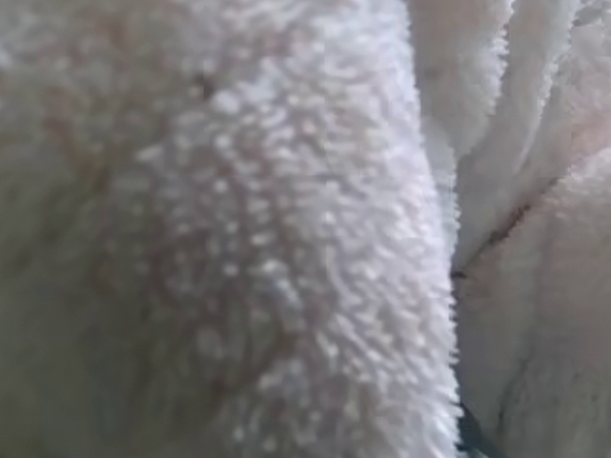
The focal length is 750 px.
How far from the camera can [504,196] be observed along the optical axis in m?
0.091

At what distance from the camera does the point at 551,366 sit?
9.0 cm

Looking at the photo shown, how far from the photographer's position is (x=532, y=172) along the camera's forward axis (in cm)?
9.4

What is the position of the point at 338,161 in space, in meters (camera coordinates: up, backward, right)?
(0.005, -0.054, 0.002)

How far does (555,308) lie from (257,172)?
0.051 metres

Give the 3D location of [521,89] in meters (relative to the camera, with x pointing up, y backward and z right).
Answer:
(0.016, -0.088, 0.024)

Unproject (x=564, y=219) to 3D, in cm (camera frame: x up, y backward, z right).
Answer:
(0.1, -9.1, 2.9)

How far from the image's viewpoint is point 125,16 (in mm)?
53

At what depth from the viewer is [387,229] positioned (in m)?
0.055

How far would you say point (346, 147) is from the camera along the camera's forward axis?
5.4cm

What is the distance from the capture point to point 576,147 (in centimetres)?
10.0

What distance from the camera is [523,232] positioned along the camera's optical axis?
3.62 inches

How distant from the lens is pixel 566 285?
0.089 meters
